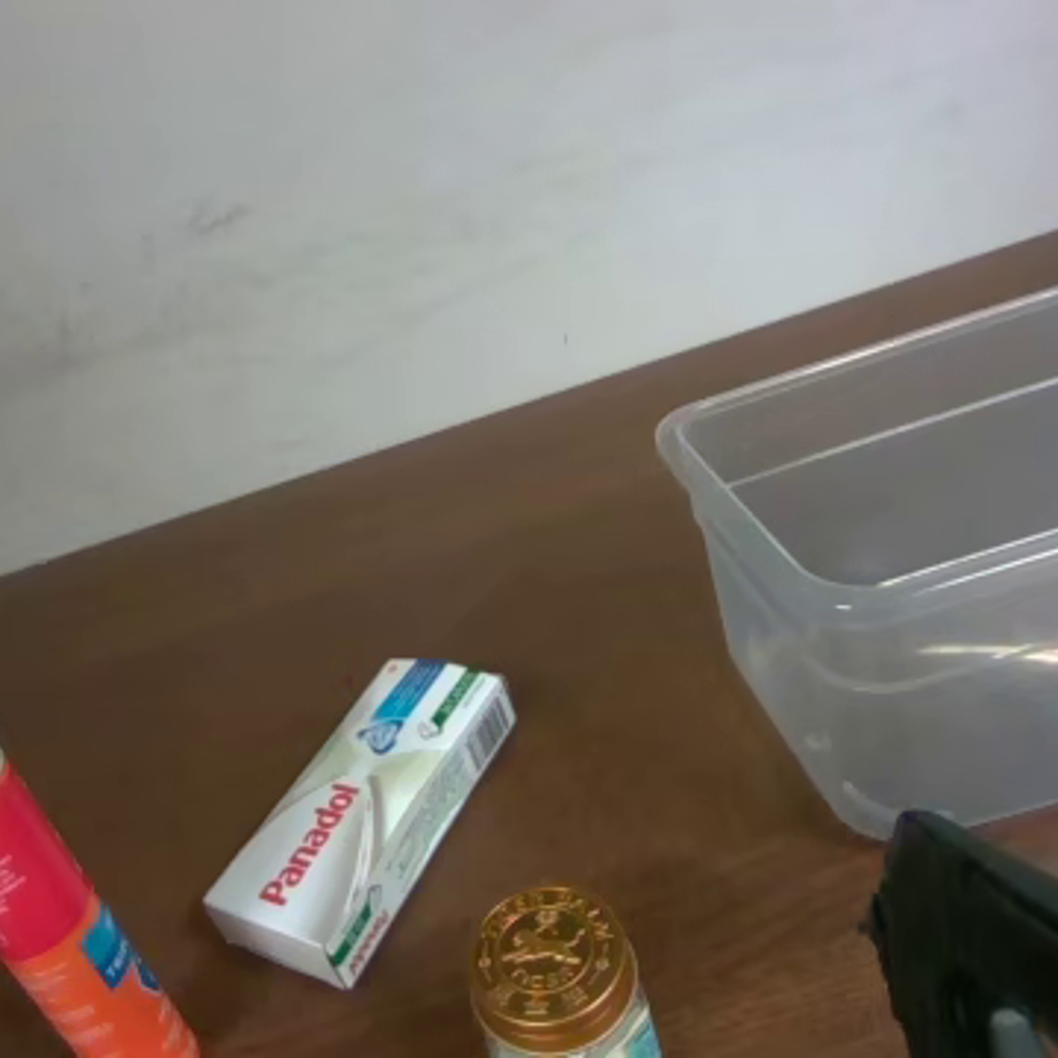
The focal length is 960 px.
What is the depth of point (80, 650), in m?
0.51
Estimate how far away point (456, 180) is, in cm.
55.8
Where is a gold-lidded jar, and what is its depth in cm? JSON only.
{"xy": [556, 994], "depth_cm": 20.7}
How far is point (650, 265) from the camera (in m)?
0.60
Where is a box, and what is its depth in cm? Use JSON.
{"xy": [310, 894], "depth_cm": 28.8}
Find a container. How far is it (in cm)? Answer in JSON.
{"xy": [1027, 509], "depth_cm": 35.7}
